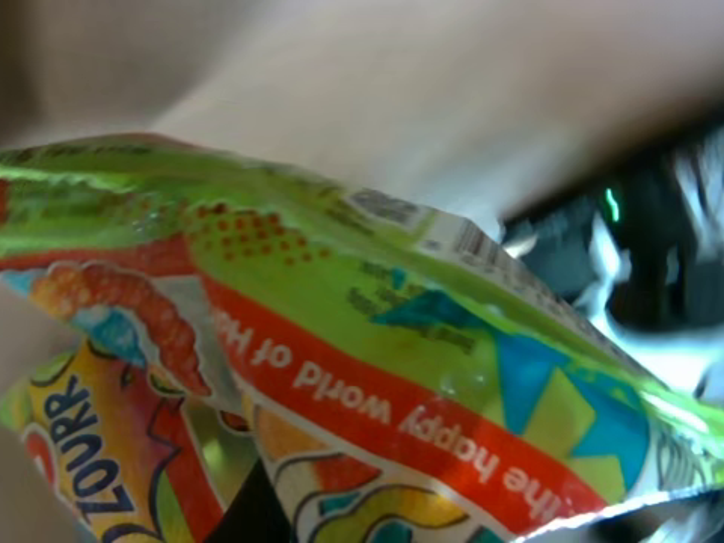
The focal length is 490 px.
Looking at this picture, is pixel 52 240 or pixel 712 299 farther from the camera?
pixel 712 299

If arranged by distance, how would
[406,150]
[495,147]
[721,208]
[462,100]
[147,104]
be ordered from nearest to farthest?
1. [147,104]
2. [462,100]
3. [406,150]
4. [495,147]
5. [721,208]

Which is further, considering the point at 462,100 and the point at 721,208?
the point at 721,208

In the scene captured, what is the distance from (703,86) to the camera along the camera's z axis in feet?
1.017

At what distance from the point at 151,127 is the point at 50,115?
0.027m

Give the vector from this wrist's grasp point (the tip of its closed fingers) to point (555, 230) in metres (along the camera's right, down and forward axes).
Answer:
(0.187, -0.074, 0.376)

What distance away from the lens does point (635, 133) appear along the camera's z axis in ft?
1.187

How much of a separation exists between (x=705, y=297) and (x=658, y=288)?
3.1 cm

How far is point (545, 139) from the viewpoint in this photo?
30.0 cm

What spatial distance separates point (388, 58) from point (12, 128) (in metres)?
0.104

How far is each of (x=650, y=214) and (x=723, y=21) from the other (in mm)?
190

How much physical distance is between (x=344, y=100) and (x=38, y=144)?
92 millimetres

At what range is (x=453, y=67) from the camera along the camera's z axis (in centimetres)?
17.0

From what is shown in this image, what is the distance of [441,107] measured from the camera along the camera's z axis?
200 millimetres

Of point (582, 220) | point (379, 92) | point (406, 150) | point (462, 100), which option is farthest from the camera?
point (582, 220)

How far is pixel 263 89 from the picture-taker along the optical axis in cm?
14.0

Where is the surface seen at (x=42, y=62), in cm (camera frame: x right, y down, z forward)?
(-6.8, -4.4, 9.9)

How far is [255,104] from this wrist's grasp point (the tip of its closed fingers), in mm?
102

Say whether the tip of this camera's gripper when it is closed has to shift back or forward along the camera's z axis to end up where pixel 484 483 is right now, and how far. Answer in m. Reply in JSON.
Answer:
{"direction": "back", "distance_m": 0.036}

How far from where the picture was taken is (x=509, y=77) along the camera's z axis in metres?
0.196

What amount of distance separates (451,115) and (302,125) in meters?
0.074

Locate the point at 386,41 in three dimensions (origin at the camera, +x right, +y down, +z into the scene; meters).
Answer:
(0.007, -0.066, 0.141)

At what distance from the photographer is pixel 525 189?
1.360 ft

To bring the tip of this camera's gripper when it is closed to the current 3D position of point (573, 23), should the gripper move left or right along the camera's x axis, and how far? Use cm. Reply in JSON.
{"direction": "right", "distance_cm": 8.0}

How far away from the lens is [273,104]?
149 mm

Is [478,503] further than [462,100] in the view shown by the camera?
No

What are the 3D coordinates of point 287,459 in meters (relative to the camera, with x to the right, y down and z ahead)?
(-0.009, 0.023, 0.059)
